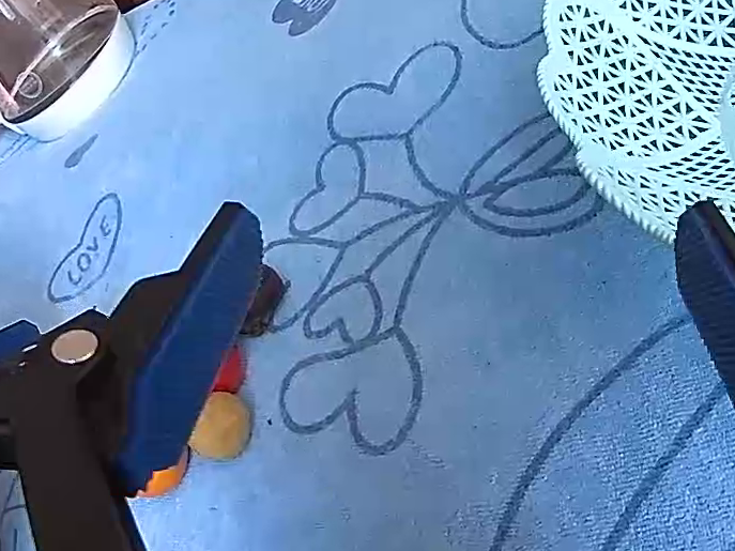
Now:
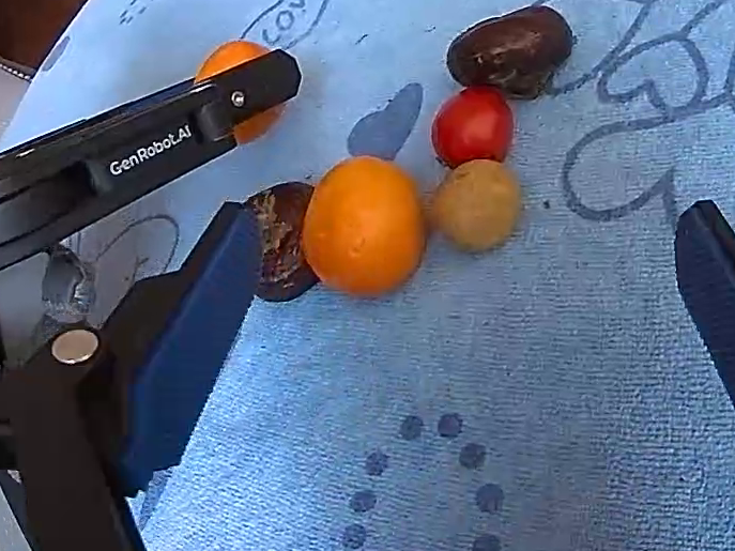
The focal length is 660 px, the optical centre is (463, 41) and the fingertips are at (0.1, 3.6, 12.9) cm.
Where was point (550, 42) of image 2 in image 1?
[270, 288]
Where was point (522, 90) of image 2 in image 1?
[251, 330]
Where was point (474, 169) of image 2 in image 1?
[217, 399]
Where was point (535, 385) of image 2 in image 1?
out of view
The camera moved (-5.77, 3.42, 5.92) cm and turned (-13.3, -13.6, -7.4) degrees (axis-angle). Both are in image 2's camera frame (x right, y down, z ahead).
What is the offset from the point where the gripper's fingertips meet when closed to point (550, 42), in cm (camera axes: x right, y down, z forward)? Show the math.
Same point in image 1: (270, 288)
Lens distortion: too large to triangulate
Depth ≈ 20.8 cm
Right of the camera = (x − centre x) × depth ÷ focal length = (550 − 463) × 20.8 ÷ 660 = 2.7 cm
Down from the camera = (y − centre y) × depth ÷ focal length = (42 − 41) × 20.8 ÷ 660 = 0.0 cm
From the fingertips = (right, down, depth) − fingertips = (2.7, 0.0, 20.8) − (0.1, 3.6, 12.9) = (2.6, -3.6, 7.9) cm
Between the fingers? no
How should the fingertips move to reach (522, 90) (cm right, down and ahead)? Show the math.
Same point in image 1: (251, 330)
Lens distortion: too large to triangulate
Depth ≈ 21.8 cm
Right of the camera = (x − centre x) × depth ÷ focal length = (522 − 463) × 21.8 ÷ 660 = 1.9 cm
Down from the camera = (y − centre y) × depth ÷ focal length = (90 − 41) × 21.8 ÷ 660 = 1.6 cm
From the fingertips = (right, down, depth) − fingertips = (1.9, 1.6, 21.8) − (0.1, 3.6, 12.9) = (1.8, -2.0, 8.9) cm
Between the fingers? no
